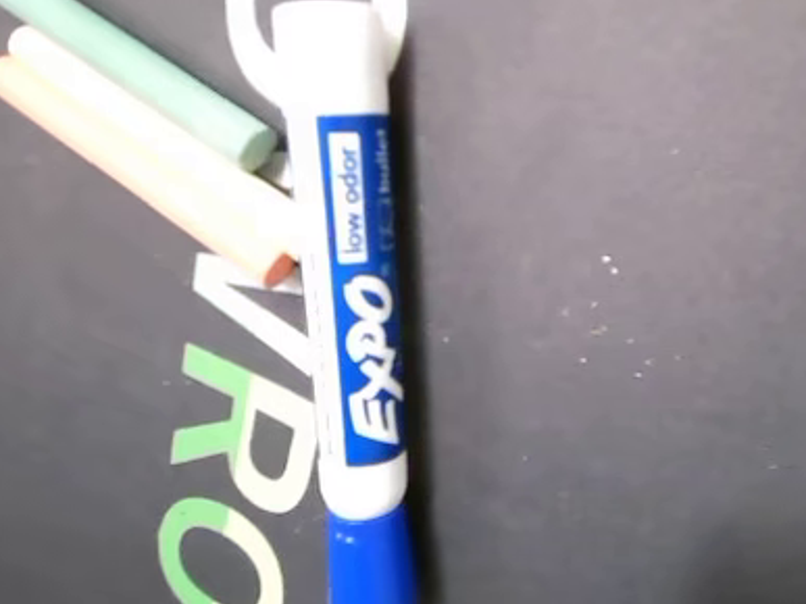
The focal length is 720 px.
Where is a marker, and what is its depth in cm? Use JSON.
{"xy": [332, 48], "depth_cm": 11.6}
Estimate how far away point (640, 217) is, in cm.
12.0
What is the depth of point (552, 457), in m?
0.14
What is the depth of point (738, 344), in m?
0.12
